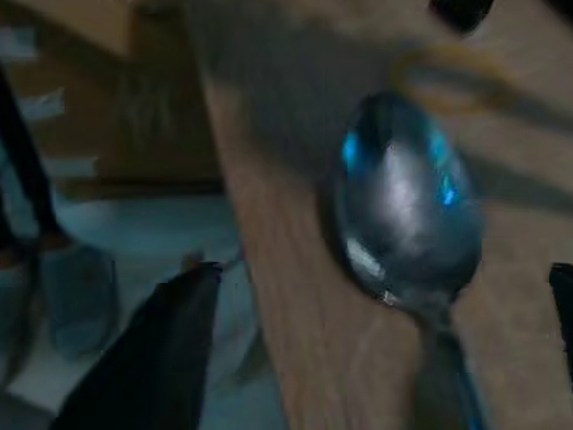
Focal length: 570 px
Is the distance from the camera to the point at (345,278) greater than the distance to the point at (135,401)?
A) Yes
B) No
A

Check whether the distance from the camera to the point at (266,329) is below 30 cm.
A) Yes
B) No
A

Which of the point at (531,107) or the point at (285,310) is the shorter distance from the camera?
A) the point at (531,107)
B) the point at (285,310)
B

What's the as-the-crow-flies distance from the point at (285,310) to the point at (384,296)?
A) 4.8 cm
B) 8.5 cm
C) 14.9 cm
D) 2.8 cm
D

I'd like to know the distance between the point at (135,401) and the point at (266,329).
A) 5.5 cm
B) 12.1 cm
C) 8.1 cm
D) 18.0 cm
C

